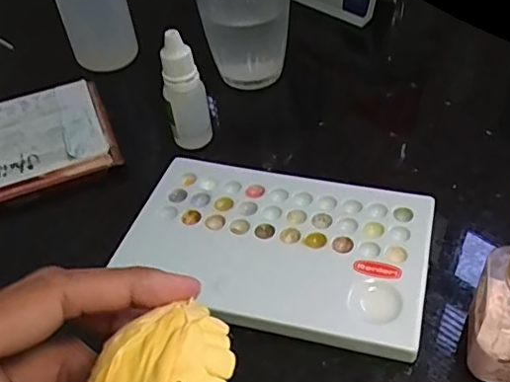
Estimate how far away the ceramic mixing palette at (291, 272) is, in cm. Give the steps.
Endpoints: (125, 234), (427, 280)
Actual span ~ 15.7 cm
Span in pixels = sqrt((427 - 125)**2 + (280 - 234)**2) = 305 px
Focal length ~ 550 px
Distance = focal length * actual span / span in pixels = 550 * 15.7 / 305 = 28.3 cm
